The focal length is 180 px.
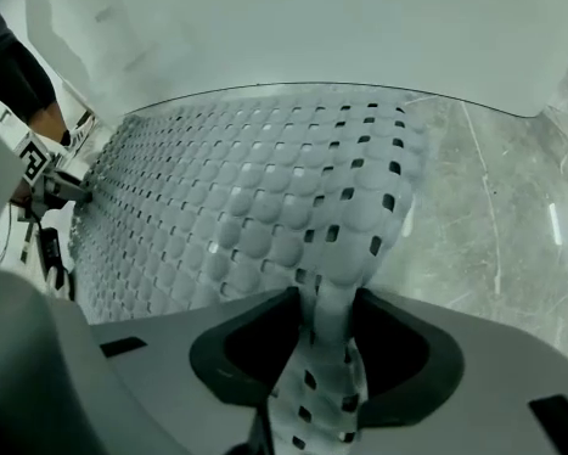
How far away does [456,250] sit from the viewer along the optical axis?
0.296 feet

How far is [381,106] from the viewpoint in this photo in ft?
0.347

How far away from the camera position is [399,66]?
0.120 m

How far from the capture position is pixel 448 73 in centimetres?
9.6

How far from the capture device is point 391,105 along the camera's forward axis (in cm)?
10.3

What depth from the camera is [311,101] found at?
0.160 metres

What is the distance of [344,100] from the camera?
0.402 feet

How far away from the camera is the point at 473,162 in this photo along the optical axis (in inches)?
3.61
